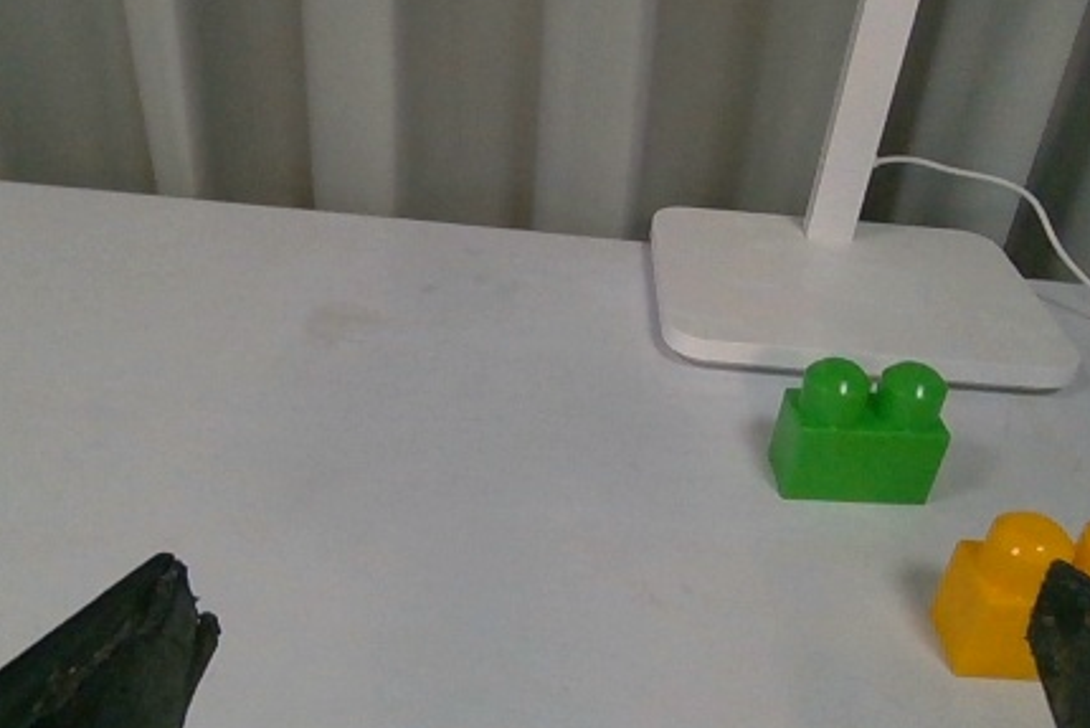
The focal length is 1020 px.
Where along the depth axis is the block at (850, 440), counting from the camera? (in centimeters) 43.3 centimeters
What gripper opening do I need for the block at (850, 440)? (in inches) 2.9 inches
